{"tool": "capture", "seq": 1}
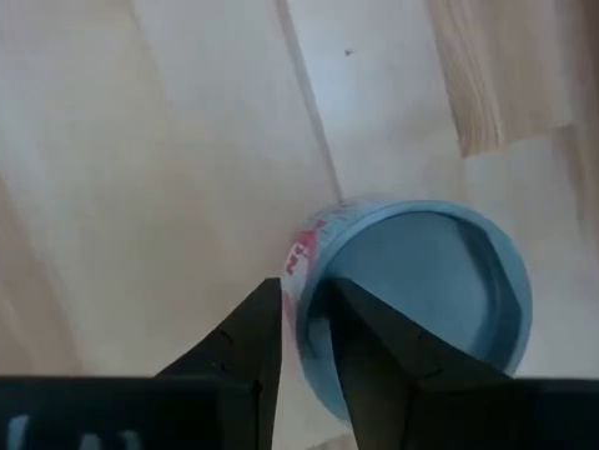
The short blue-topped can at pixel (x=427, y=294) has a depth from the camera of 4.7 in.
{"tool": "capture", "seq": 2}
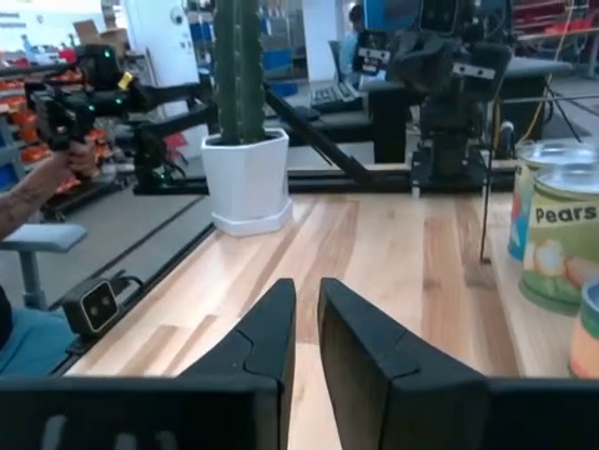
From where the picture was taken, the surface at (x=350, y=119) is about 53.4 in away.
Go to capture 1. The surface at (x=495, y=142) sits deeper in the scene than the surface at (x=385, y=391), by 2.4 in.
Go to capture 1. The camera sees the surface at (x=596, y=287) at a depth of 6.0 in.
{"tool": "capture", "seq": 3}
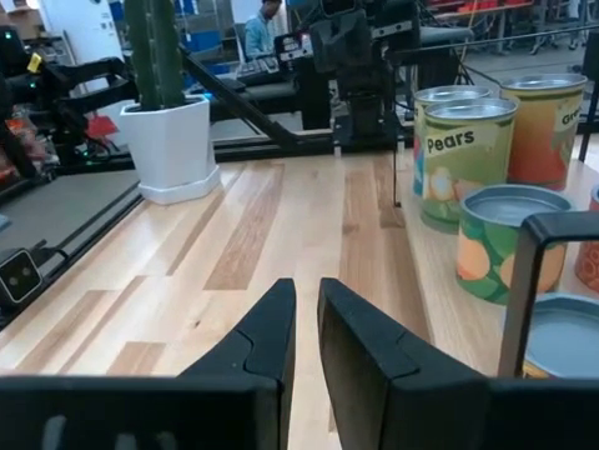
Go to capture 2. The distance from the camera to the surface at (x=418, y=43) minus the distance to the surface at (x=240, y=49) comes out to -3.5 in.
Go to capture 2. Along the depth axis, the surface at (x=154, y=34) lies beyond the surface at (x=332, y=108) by 112.6 in.
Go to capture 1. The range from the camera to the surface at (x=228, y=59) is 4.6 in.
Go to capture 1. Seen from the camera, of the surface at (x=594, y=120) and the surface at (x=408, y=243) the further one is the surface at (x=594, y=120).
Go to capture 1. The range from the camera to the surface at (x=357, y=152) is 5.0 in.
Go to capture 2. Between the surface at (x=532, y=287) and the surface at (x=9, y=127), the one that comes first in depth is the surface at (x=532, y=287).
